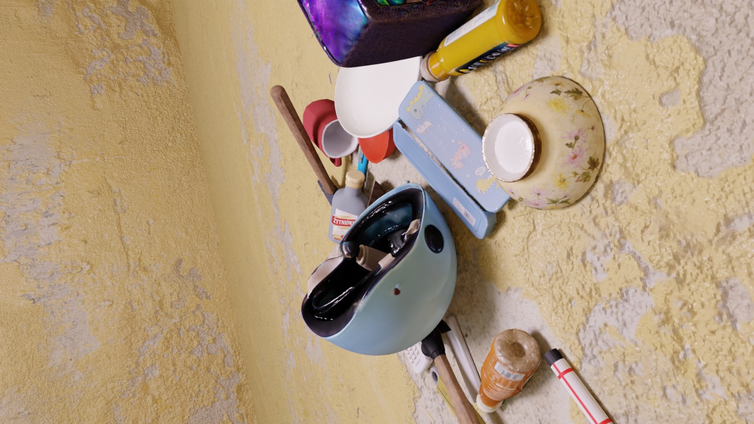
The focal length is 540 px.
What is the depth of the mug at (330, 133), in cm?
105.3
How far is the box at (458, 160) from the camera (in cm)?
71.7
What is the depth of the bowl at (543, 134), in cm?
57.5
